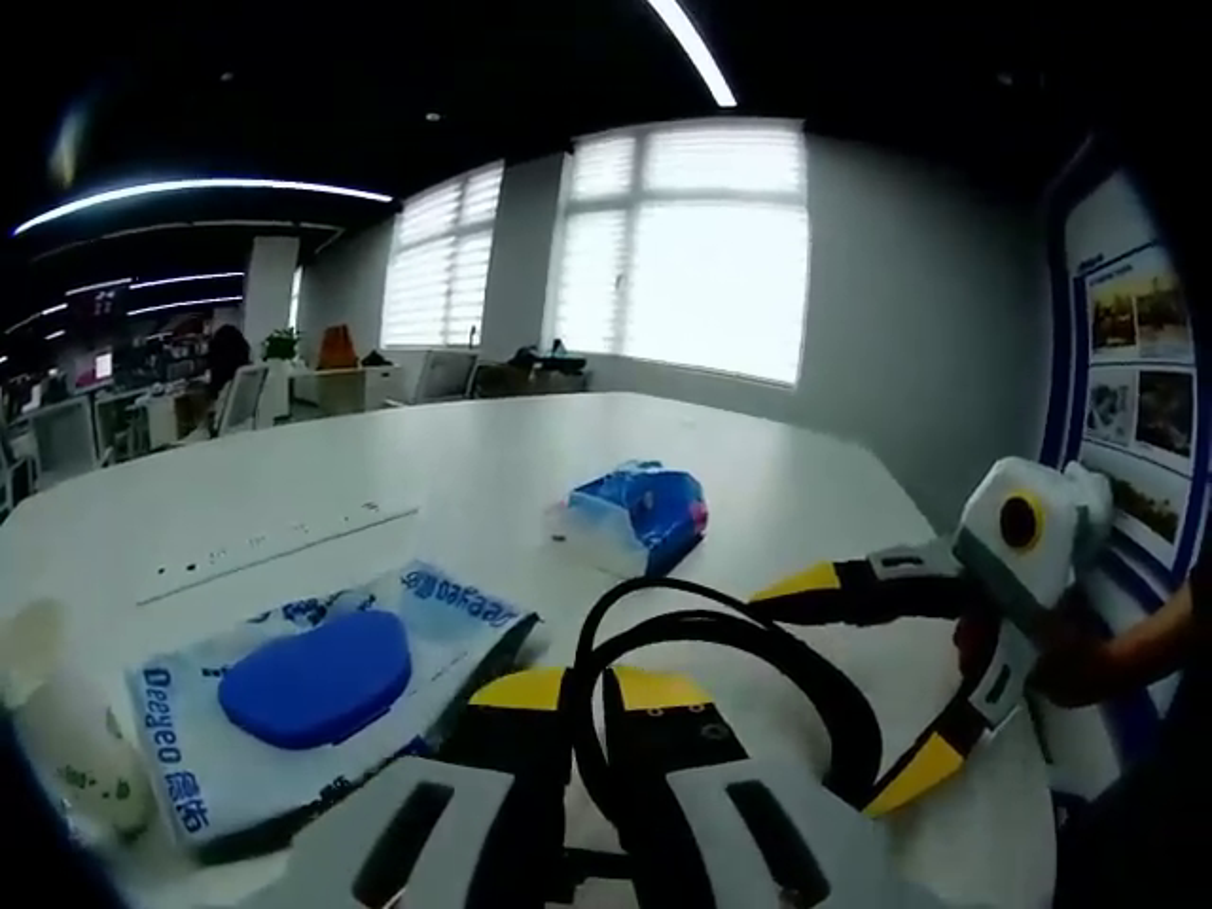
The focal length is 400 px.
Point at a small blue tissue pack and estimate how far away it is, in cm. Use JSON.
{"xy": [633, 521], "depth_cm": 30.1}
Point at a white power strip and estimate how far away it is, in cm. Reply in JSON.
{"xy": [262, 548], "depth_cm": 24.7}
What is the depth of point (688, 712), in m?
0.082
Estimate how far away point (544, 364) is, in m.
2.313
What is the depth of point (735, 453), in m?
0.811
